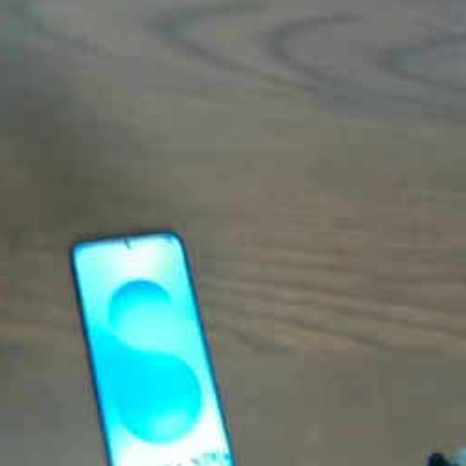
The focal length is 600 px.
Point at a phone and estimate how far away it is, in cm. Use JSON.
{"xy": [168, 448], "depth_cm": 35.7}
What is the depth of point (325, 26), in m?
0.496
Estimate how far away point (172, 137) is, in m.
0.427
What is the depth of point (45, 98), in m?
0.409
